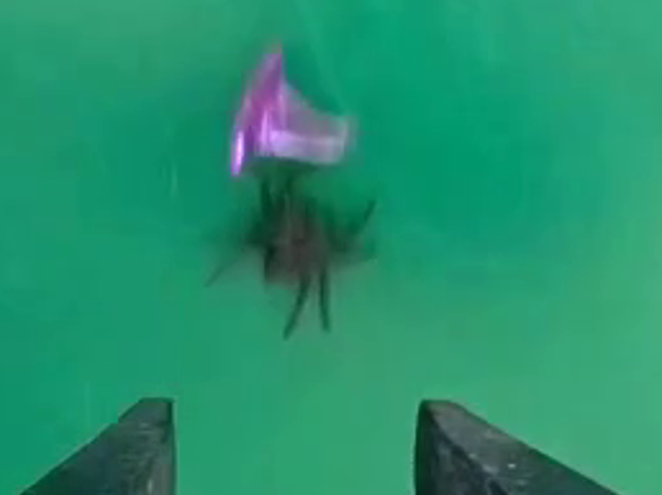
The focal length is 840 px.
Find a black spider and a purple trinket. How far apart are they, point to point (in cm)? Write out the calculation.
Black spider: pixel (301, 239), depth ~ 16.5 cm
Purple trinket: pixel (280, 116), depth ~ 15.7 cm
Difference in the image plane ~ 2.3 cm
Depth difference = 16.5 - 15.7 = 0.8 cm
Total distance = sqrt(difference in the image plane**2 + depth difference**2) = sqrt(2.3**2 + 0.8**2) = 2.4 cm
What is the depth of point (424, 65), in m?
0.152
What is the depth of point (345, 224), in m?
0.163
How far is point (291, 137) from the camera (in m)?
0.158
